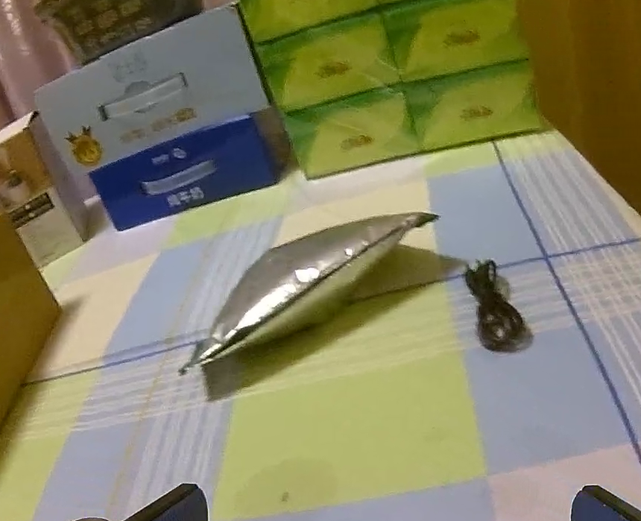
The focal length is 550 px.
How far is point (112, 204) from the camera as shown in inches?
26.05

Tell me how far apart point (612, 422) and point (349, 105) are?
1.361 ft

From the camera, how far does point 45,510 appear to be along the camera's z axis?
0.311m

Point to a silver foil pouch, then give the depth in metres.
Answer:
(310,285), 0.350 metres

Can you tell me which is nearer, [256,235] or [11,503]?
[11,503]

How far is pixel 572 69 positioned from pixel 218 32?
0.495 m

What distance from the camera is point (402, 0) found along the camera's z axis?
0.495 meters

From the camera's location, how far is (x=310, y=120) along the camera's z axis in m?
0.573

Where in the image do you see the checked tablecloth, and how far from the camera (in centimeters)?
(362, 437), 28.5 centimeters

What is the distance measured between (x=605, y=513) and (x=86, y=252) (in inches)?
26.61

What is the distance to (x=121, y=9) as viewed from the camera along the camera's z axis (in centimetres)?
54.1

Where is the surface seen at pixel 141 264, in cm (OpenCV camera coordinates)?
(-18.9, -0.1, 57.3)

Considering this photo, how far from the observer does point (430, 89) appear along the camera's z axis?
53.7 cm

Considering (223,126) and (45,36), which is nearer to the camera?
(223,126)

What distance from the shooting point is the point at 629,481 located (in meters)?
0.206

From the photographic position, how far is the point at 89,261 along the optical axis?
25.15 inches

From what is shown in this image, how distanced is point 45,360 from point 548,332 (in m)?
0.433

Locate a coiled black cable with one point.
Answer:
(496, 318)

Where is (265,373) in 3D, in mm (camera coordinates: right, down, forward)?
(-36, 73, 358)

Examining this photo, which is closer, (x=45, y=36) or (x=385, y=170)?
(x=385, y=170)
